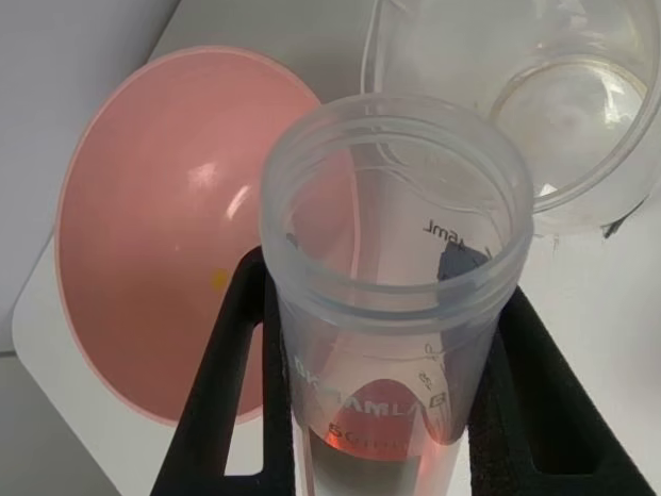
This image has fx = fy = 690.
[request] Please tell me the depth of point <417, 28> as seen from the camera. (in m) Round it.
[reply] That's 0.21 m.
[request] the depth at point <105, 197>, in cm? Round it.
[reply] About 32 cm.
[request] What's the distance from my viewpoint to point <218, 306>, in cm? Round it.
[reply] That's 34 cm.
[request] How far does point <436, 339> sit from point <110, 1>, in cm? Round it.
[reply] I'd say 31 cm.
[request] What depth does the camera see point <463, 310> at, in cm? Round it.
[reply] I'd estimate 9 cm.
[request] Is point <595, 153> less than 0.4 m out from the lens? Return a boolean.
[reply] True
